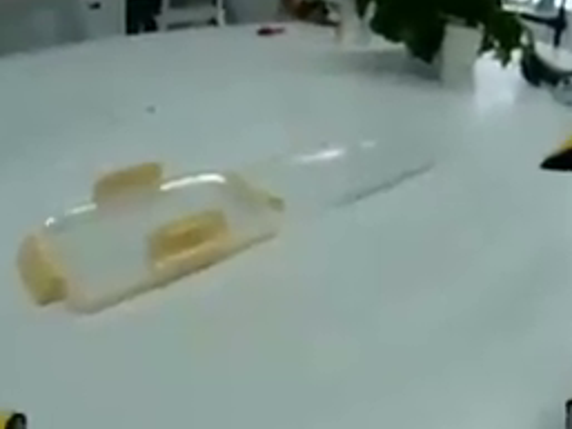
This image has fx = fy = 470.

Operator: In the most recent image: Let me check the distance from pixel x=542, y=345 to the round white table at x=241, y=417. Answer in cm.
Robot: around 19.0cm
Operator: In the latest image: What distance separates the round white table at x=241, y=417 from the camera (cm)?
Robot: around 21.6cm
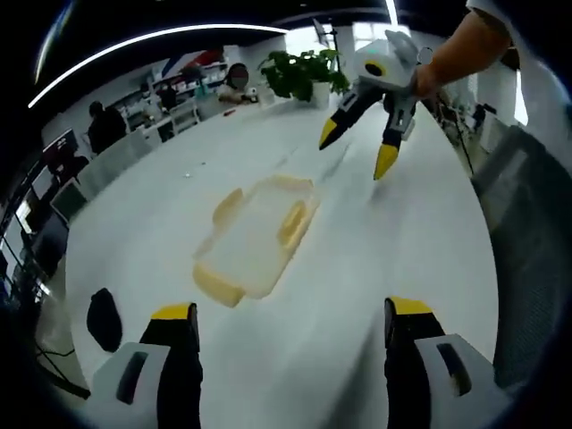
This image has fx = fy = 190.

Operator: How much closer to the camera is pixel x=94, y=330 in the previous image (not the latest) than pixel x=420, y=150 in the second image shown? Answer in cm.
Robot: 9.2cm
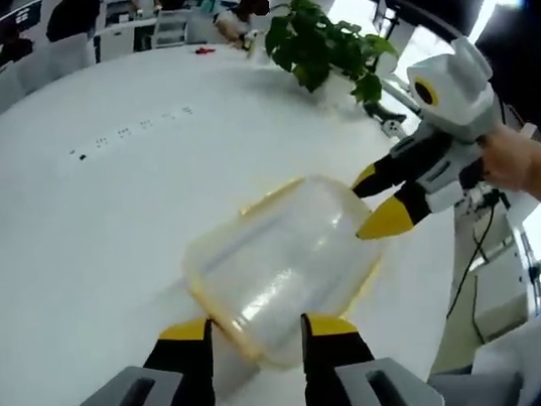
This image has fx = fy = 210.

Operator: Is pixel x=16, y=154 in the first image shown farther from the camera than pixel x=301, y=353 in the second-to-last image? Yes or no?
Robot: yes
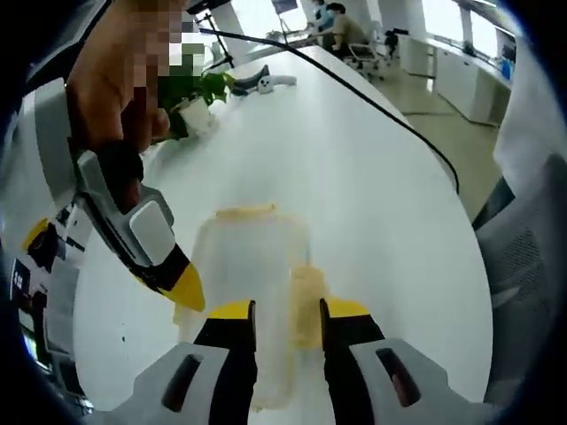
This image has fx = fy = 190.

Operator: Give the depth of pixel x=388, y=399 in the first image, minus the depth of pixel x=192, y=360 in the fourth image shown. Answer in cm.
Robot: 18.5cm
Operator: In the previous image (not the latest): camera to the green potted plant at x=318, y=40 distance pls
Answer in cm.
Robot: around 38.0cm
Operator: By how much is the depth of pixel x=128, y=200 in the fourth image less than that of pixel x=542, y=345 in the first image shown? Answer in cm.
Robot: 19.3cm
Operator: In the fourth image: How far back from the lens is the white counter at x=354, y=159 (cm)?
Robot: around 27.1cm
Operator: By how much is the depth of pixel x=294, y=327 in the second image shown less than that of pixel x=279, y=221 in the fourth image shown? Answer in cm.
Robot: 10.4cm
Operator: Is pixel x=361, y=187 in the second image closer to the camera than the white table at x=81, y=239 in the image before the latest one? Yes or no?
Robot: no
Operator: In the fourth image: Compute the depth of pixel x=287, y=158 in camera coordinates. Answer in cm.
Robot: around 31.2cm
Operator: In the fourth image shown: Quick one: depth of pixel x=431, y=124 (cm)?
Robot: around 135.8cm
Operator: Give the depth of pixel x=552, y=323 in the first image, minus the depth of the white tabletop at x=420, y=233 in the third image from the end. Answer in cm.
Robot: 8.5cm
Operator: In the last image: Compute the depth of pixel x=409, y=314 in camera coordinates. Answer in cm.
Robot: around 14.2cm
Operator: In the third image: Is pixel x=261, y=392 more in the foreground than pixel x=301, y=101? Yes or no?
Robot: yes
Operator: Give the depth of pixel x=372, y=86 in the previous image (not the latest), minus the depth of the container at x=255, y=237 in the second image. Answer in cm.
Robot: 23.9cm
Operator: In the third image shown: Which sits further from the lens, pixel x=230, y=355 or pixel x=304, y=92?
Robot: pixel x=304, y=92
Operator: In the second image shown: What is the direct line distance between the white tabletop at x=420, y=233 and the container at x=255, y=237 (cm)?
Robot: around 20.4cm
